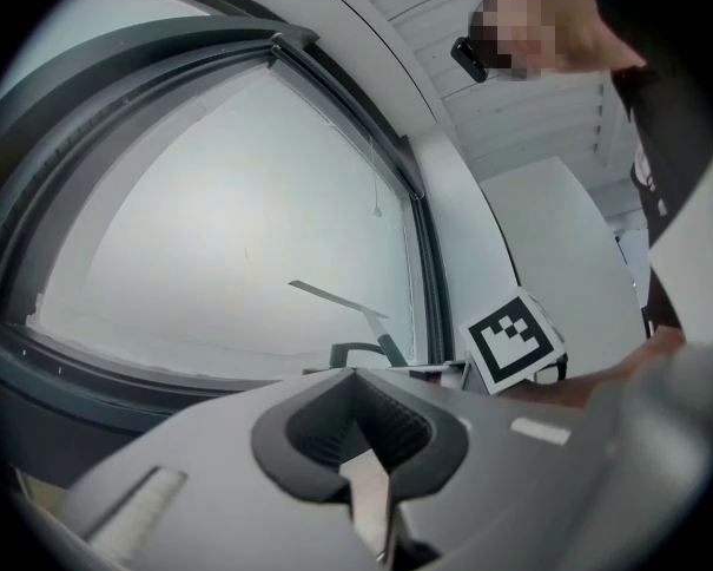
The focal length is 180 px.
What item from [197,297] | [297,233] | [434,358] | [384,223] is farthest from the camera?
[384,223]

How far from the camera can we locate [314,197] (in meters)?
0.34

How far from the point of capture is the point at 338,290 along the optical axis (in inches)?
13.43

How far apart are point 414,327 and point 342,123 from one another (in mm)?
734

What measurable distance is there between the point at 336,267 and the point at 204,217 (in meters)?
0.23

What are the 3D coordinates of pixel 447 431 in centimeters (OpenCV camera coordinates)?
(3.0, 4.9, 4.6)

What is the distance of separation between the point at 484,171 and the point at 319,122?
6.509 feet

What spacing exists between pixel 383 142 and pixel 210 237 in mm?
637

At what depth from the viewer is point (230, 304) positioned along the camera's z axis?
18.7cm

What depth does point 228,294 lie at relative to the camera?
188 millimetres

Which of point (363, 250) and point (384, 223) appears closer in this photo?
point (363, 250)

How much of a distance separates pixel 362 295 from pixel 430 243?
1.425 ft

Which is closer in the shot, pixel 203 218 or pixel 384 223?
pixel 203 218

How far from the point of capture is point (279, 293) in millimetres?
245

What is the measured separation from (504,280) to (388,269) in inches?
15.93

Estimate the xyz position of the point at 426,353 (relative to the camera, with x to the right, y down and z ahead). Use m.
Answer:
(0.219, 0.214, 0.523)

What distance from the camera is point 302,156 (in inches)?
13.51

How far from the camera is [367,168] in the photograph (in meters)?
0.60

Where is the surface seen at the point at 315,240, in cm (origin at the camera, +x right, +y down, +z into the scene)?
(-7.7, -8.5, 32.2)

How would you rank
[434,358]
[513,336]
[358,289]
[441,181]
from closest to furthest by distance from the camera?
[513,336], [358,289], [434,358], [441,181]

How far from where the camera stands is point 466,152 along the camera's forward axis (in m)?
1.35

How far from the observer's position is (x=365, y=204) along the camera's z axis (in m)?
0.51

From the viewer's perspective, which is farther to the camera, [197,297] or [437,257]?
[437,257]
